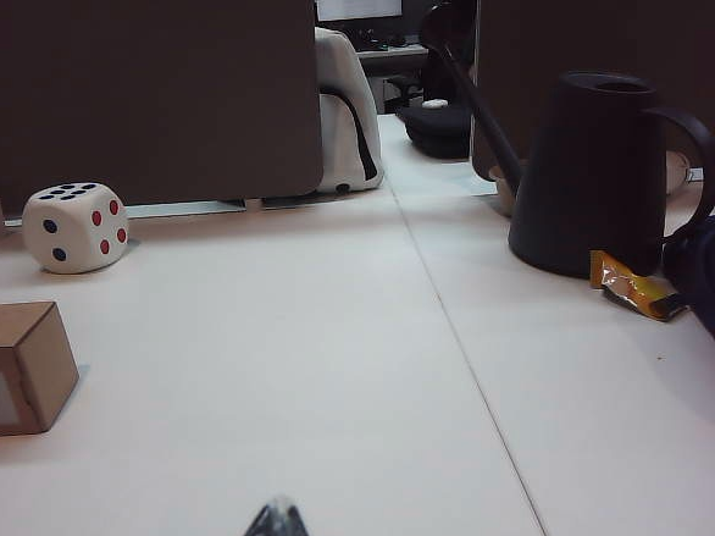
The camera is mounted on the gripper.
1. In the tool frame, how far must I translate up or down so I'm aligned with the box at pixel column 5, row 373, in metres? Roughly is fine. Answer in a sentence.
The up/down offset of the box at pixel column 5, row 373 from the tool axis, in gripper coordinates, is 0.14 metres down.
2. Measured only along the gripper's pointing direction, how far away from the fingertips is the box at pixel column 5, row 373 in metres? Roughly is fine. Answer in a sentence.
Ignoring sideways offset, the box at pixel column 5, row 373 is ahead of the fingertips along the tool axis by 0.20 metres.
